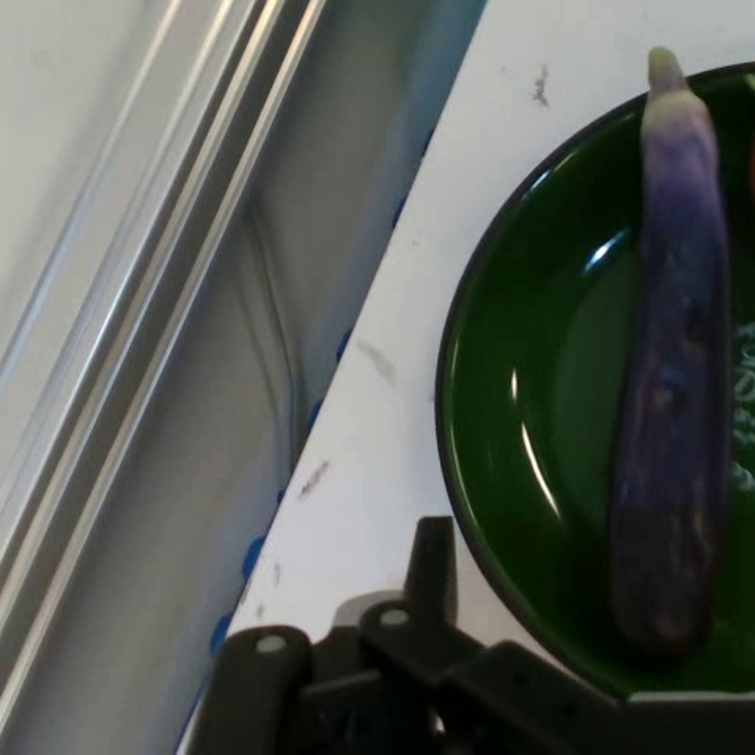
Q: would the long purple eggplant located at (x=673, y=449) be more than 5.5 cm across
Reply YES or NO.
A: NO
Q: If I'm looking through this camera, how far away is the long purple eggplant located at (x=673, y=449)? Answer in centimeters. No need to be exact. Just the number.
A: 30
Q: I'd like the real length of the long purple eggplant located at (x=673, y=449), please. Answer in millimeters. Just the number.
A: 182
